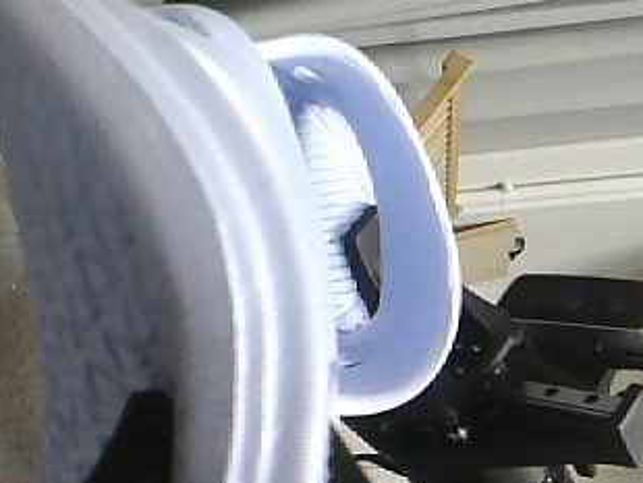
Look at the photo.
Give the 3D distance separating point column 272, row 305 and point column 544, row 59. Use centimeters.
104.8 cm

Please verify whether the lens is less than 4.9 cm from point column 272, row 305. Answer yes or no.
no

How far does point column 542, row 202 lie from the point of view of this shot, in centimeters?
147.7 cm

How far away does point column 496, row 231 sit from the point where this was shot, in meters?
1.647 m

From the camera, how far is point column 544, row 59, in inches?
43.2 in

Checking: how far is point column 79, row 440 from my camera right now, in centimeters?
14.7 cm

